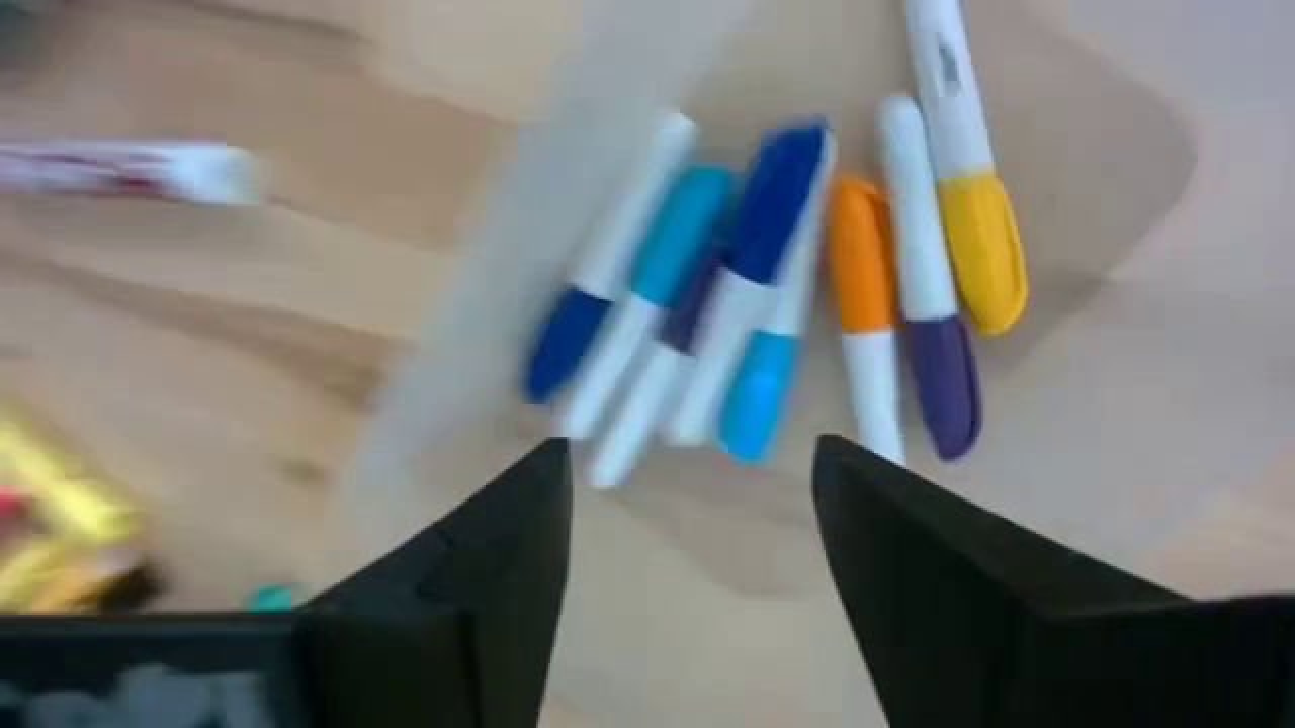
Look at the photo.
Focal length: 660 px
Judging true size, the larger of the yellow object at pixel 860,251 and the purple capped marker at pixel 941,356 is the purple capped marker.
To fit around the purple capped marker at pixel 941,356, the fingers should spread 11 mm.
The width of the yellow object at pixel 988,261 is 16 mm.
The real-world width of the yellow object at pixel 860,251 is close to 15 mm.
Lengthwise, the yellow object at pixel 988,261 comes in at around 36 mm.
